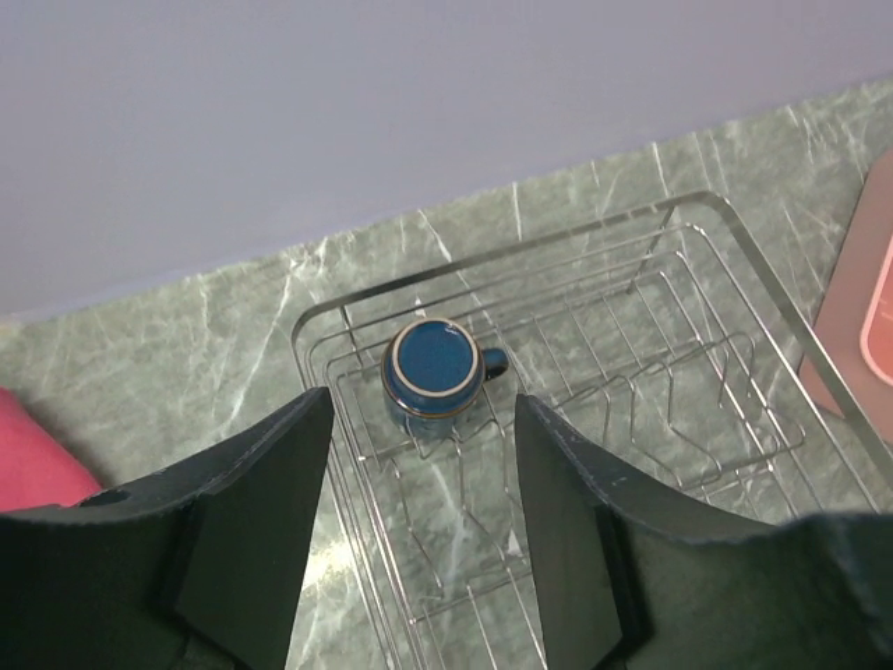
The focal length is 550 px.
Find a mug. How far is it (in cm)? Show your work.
Position in the image: (436, 369)
Opposite edges: (393, 337), (471, 405)
Span in pixels = √((471 − 393)² + (405 − 337)²) = 103 px
Physical span ≈ 6.1 cm
Distance from the camera = focal length × physical span ÷ span in pixels = 550 × 6.1 ÷ 103 = 32.6 cm
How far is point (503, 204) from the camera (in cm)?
49.1
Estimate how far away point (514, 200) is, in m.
0.49
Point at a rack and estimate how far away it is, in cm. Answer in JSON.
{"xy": [646, 320], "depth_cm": 45.9}
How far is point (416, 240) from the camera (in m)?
0.47
